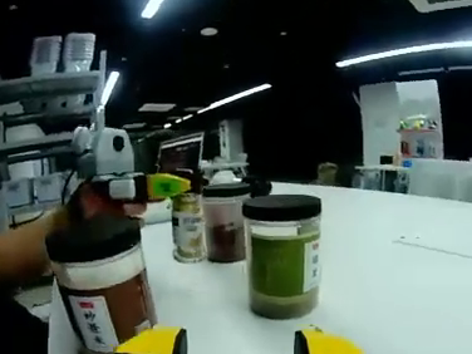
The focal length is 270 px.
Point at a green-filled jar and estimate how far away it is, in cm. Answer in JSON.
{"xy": [281, 221], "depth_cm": 24.0}
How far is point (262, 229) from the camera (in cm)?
24.8
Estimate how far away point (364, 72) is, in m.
4.426
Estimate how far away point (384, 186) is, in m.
3.530
